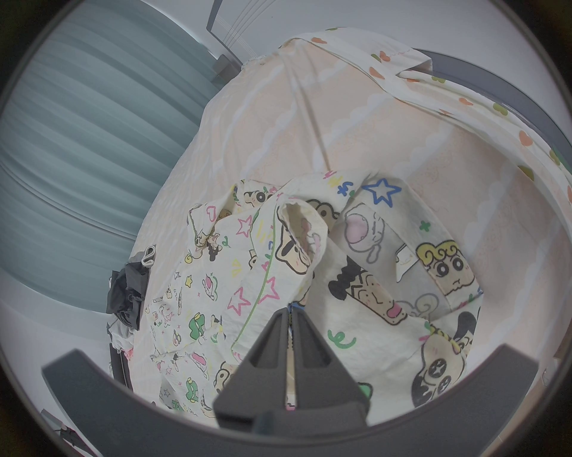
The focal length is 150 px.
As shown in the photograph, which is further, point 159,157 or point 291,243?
point 159,157

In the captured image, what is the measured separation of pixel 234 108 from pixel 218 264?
0.791 feet

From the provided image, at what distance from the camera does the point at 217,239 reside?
0.626 ft

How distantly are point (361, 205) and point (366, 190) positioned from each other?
0.012 metres

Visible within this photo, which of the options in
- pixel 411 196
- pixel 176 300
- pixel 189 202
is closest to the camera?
pixel 411 196

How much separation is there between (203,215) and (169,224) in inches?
15.01

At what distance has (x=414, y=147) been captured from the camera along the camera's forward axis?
0.109 metres

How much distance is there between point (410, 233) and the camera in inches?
3.67

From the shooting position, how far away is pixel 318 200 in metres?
0.111

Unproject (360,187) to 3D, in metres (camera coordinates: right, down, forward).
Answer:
(0.056, -0.031, 0.107)

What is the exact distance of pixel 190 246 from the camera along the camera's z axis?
235 mm

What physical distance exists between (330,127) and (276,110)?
2.87 inches

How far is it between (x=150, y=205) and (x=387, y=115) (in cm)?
172.5

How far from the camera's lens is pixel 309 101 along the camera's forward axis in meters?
0.148

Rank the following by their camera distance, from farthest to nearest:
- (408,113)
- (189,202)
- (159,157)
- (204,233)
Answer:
(159,157) > (189,202) > (204,233) > (408,113)

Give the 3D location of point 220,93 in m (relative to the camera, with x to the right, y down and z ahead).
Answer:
(-0.232, -0.484, 0.417)

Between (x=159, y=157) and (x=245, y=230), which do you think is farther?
(x=159, y=157)

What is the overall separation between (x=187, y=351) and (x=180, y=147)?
4.733 feet

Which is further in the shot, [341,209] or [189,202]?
[189,202]

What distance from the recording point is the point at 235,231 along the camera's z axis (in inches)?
6.69

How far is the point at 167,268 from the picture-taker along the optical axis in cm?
35.6

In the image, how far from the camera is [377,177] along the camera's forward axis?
0.101 meters

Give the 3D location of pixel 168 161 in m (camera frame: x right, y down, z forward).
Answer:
(-0.995, -0.569, 1.059)
